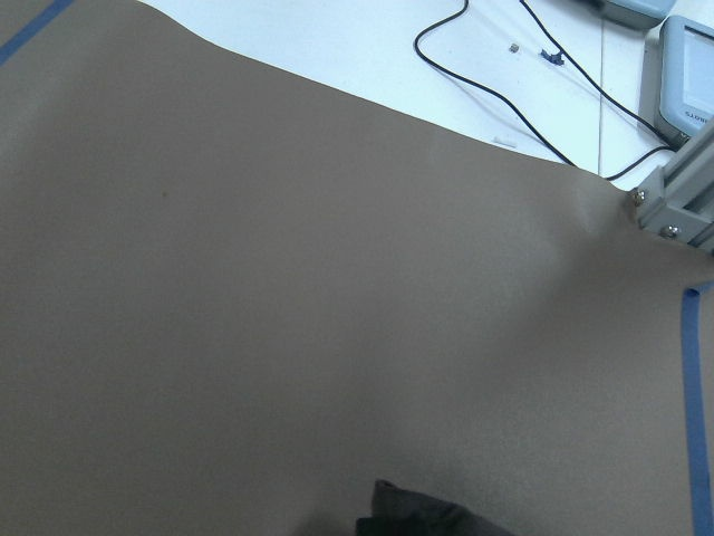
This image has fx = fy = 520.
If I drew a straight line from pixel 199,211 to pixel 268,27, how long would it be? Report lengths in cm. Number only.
33.3

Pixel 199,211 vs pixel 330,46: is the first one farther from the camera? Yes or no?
No.

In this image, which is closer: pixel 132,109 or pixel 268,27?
pixel 132,109

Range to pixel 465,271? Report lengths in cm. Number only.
26.8

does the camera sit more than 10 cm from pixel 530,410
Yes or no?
Yes.

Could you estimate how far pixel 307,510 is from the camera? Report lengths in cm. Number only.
19.5

